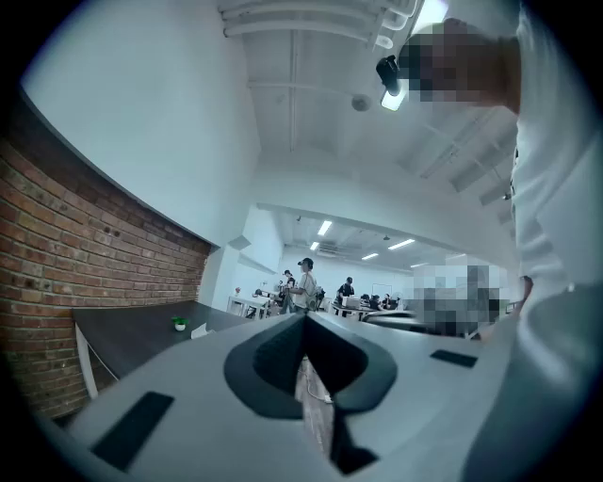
Query: what depth is the case at (199, 331) at
Answer in metres.
Result: 0.65 m or so.
Query: is pixel (210, 136) behind the plant at (179, 321) depth-wise
Return a boolean.
Result: true
Query: Any idea how far the plant at (179, 321) is from pixel (341, 127), in metres?
Result: Close to 2.63 m.
Query: Does pixel (416, 185) appear deeper in the image than pixel (341, 127)? Return a boolean.
Result: true
Query: Is pixel (410, 229) less than 1 m out from the lens? Return a boolean.
Result: false
Query: What's the camera's distance to pixel (288, 248), in metres?
Result: Estimated at 5.61 m.
Query: I want the one farther from the camera, pixel (317, 262) or pixel (246, 278).
Result: Pixel (317, 262) is further.
Query: How far is pixel (317, 262) to the case at (199, 331), in metres?
Result: Close to 4.90 m.
